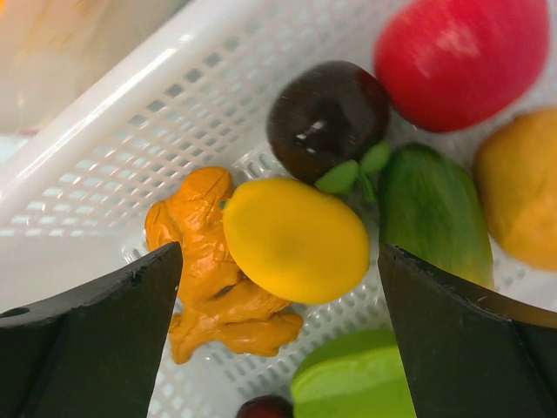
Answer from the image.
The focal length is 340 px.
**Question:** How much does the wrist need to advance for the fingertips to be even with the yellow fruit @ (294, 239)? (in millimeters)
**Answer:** 8 millimeters

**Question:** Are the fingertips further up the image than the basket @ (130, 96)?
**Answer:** No

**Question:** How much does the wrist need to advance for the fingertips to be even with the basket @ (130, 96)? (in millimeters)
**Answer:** 39 millimeters

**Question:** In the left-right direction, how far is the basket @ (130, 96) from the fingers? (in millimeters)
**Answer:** Left 60 millimeters

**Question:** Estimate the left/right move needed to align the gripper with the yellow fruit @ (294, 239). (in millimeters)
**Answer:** Right 6 millimeters

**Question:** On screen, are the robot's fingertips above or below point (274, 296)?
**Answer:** Above

